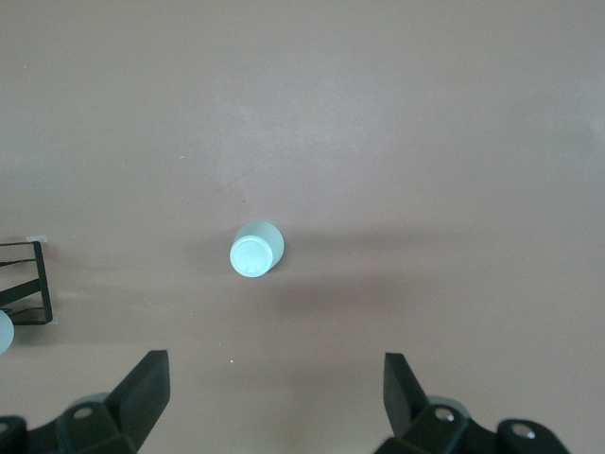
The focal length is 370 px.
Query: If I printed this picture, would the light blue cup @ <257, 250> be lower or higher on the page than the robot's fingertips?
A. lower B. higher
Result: B. higher
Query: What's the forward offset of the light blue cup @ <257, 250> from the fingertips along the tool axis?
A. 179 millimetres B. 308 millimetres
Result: B. 308 millimetres
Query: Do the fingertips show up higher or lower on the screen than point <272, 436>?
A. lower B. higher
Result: B. higher
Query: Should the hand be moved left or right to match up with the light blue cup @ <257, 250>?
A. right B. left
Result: B. left
